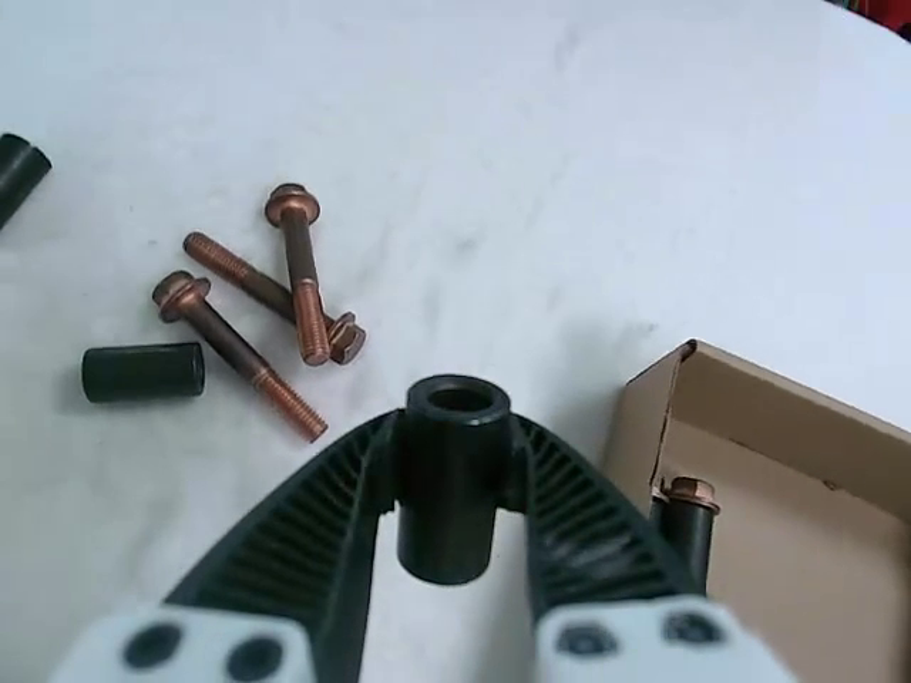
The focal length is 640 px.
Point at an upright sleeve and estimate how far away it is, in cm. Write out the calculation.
Location: (453, 491)
Edges: (457, 584), (465, 376)
Apparent size = √((465 − 457)² + (584 − 376)²) = 208 px
Real size ≈ 4.2 cm
Depth = focal length × real size / apparent size = 640 × 4.2 / 208 = 12.9 cm
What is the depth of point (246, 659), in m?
0.073
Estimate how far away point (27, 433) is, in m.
0.204
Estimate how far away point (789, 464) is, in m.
0.274
